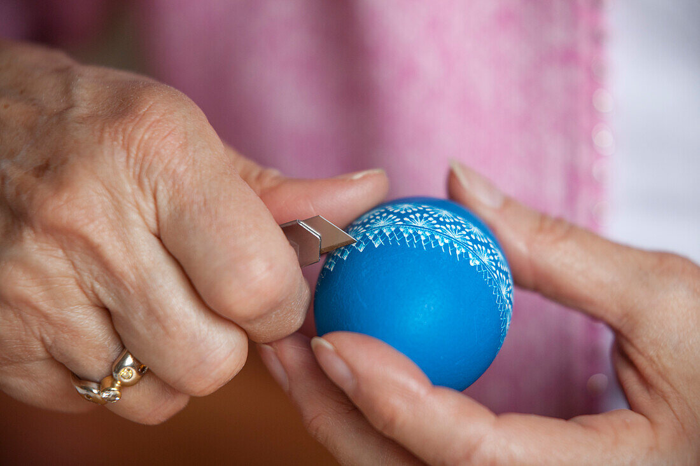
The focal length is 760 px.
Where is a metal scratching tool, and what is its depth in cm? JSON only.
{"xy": [314, 238], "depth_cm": 16.3}
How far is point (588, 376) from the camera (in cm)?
24.0
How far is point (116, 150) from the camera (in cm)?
15.6
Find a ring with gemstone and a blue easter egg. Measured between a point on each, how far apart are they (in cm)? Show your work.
Ring with gemstone: at (111, 381), depth ~ 16.9 cm
Blue easter egg: at (421, 287), depth ~ 16.4 cm
Gap in the image plane ~ 7.2 cm
Depth gap = 16.9 - 16.4 = 0.5 cm
Distance = sqrt(gap in the image plane**2 + depth gap**2) = sqrt(7.2**2 + 0.5**2) = 7.2 cm
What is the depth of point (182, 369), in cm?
16.0
